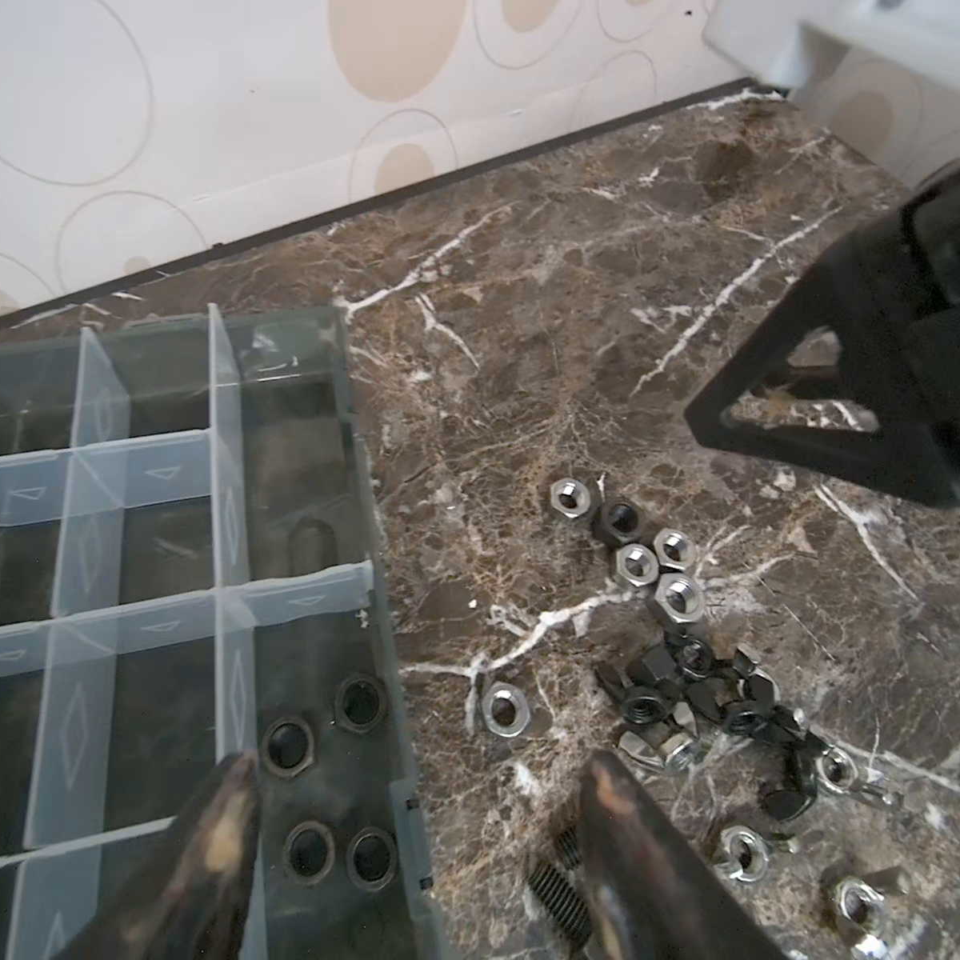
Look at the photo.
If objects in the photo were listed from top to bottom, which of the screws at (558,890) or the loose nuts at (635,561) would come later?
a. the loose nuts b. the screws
b
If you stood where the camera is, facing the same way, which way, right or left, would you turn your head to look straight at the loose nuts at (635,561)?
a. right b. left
a
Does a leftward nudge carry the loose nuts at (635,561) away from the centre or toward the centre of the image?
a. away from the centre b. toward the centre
b
